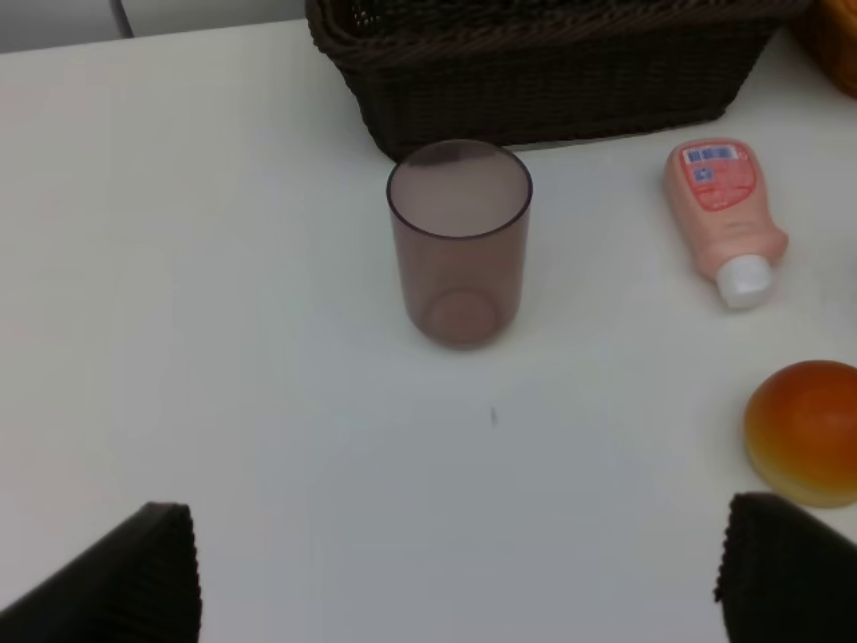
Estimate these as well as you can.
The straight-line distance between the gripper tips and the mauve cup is 9.6 inches.
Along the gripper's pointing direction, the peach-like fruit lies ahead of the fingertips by 7.9 inches.
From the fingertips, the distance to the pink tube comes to 14.4 inches.
